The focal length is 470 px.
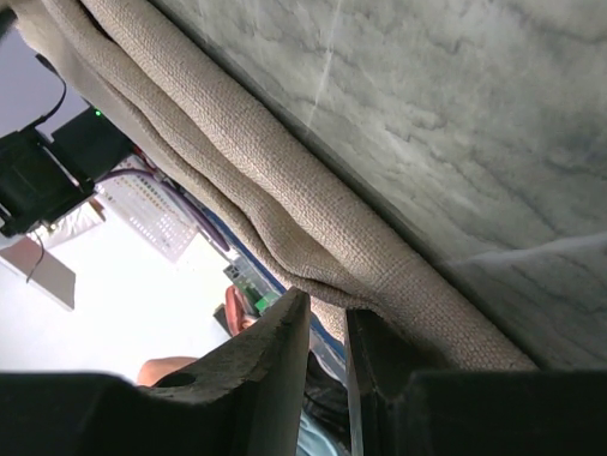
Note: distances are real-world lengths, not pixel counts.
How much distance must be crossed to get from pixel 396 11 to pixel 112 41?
0.111 metres

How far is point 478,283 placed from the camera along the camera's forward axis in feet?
0.275

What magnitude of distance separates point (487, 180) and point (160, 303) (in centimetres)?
293.4

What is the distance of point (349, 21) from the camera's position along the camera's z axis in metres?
0.062

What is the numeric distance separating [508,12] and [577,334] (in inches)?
1.96

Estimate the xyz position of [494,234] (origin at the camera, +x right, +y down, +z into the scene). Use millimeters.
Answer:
(28, 1, 68)

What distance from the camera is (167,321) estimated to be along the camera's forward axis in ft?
9.272

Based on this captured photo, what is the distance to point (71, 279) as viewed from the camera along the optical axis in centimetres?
119.9

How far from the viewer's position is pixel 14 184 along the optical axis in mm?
455

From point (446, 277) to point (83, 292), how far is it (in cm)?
302.6

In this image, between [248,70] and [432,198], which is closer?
[432,198]

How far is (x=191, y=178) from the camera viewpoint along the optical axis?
139mm

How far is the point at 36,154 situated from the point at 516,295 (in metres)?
0.492

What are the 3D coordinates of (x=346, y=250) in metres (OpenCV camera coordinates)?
(0.009, 0.005, 0.099)

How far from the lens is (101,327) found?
2.809 m

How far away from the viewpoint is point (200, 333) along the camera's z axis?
2825mm

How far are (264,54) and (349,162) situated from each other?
0.027m

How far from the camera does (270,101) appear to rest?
108mm

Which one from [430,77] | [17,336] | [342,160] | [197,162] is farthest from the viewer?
[17,336]

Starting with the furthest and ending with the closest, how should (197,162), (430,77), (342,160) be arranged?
1. (197,162)
2. (342,160)
3. (430,77)

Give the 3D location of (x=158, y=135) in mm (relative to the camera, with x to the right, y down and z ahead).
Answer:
(-43, -28, 144)

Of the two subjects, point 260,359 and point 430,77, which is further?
point 260,359

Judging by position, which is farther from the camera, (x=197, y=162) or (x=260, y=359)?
(x=197, y=162)
